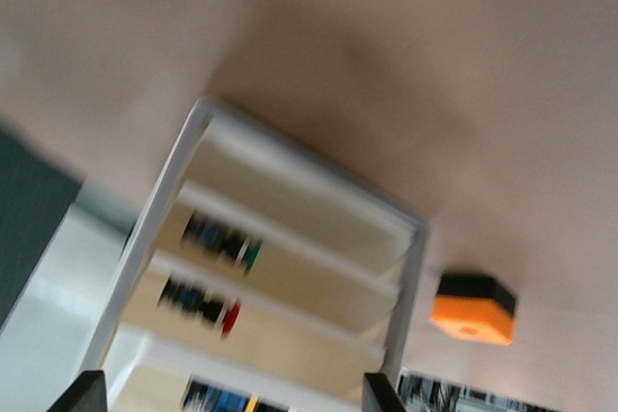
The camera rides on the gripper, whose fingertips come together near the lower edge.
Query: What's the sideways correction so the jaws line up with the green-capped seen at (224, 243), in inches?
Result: Close to 1.1 in left.
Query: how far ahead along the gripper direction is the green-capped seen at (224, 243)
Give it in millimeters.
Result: About 293 mm, forward only.
